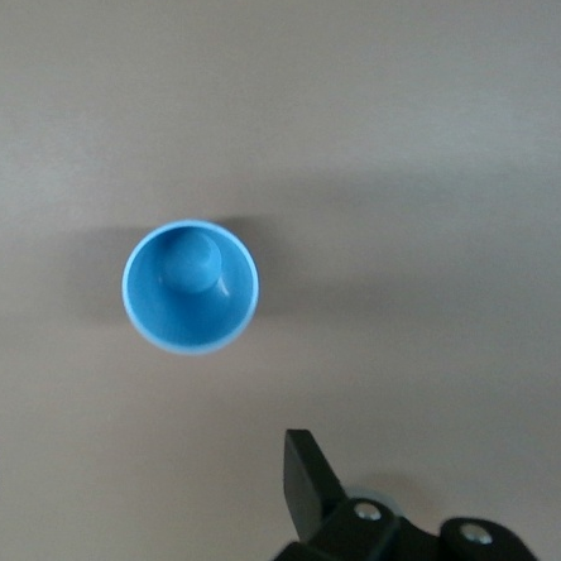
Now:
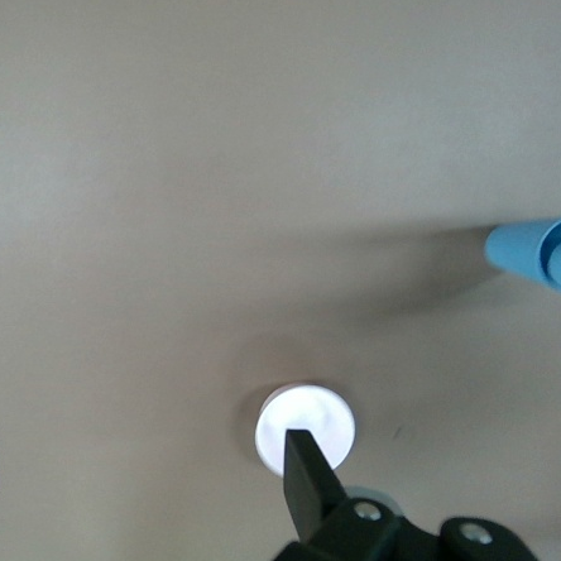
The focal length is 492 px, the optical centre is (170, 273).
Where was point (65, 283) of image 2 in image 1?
[102, 391]
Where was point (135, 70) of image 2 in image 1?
[222, 86]
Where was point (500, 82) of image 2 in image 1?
out of view
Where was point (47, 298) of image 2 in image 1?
[76, 411]
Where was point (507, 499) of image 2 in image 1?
out of view
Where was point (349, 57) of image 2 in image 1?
[553, 76]
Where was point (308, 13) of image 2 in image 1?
[497, 5]
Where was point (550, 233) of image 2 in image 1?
out of view
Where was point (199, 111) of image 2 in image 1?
[314, 152]
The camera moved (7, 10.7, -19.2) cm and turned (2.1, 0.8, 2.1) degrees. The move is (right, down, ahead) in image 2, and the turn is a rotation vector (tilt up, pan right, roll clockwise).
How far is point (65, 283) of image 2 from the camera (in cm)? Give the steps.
Same point in image 1: (102, 391)
Lens distortion: small
Corrected for the turn = (102, 391) rotated by (-2.1, -0.8, -2.1) degrees = (99, 413)
Parallax in y = 413 - 283 = 130 px
Pixels from centre = 413 - 273 = 140 px
Depth = (focal length × move down - pixels from centre × move ahead) / parallax = (492 × 10.7 - 140 × (-19.2)) / 130 = (5264.4 - (-2688)) / 130 = 7952.4 / 130 = 61.2 cm
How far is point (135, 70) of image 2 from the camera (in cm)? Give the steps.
Same point in image 1: (222, 86)
Lens distortion: small
Corrected for the turn = (222, 86) rotated by (-2.1, -0.8, -2.1) degrees = (208, 105)
Parallax in x = 208 - 135 = 73 px
Pixels from centre = 208 - 170 = 38 px
Depth = (focal length × move right - pixels from centre × move ahead) / parallax = (492 × 7 - 38 × (-19.2)) / 73 = (3444 - (-729.6)) / 73 = 4173.6 / 73 = 57.2 cm
